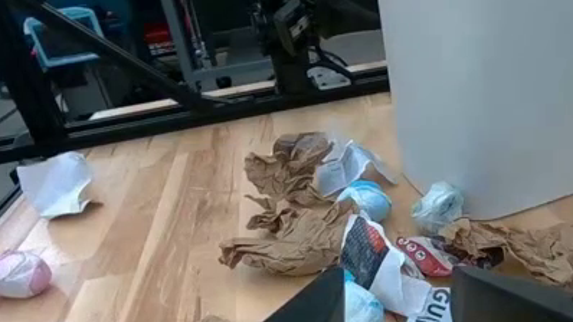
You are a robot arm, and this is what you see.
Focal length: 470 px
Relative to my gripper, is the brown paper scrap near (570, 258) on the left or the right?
right
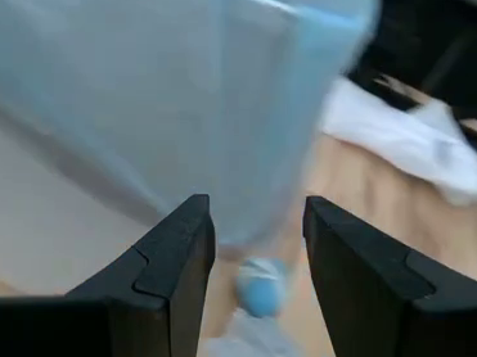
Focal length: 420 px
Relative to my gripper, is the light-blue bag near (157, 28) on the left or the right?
left
